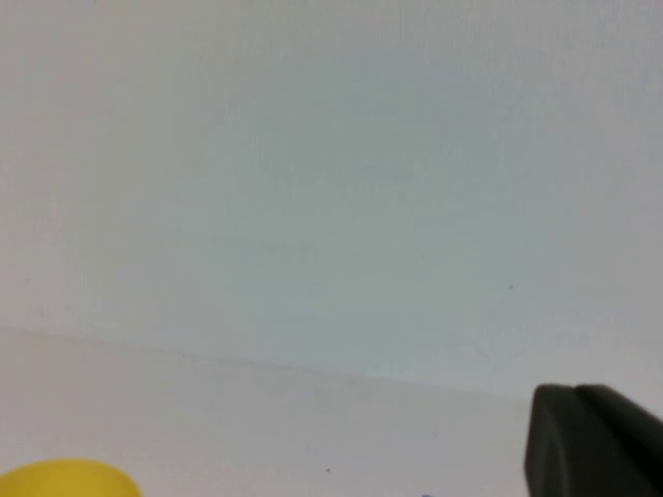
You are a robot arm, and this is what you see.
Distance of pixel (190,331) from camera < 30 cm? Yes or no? No.
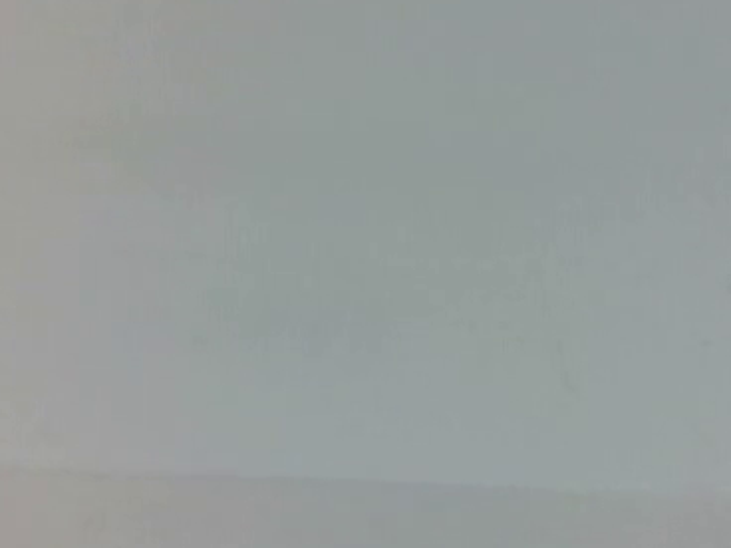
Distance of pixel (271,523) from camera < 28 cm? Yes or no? No.
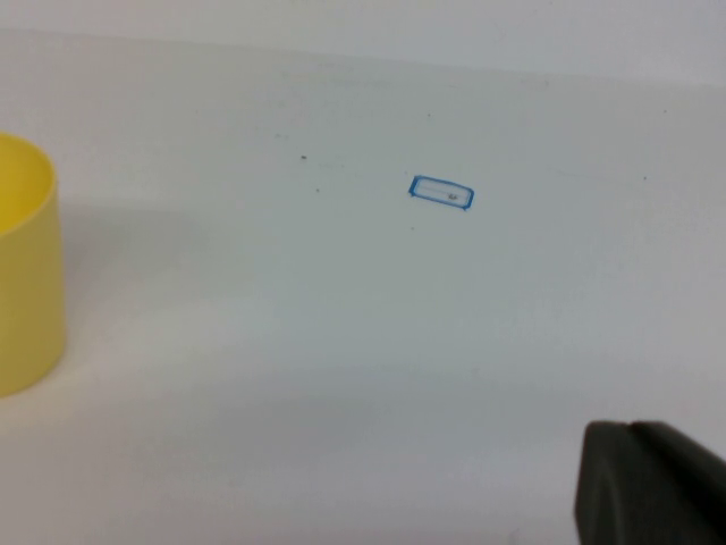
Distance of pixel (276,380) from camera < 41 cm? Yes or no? Yes.
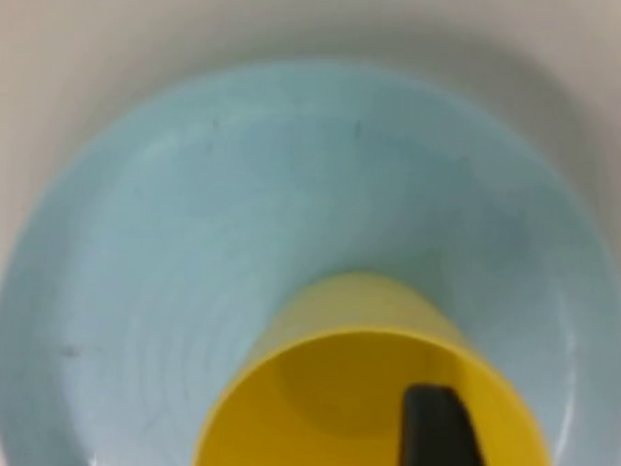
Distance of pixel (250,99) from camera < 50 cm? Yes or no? Yes.
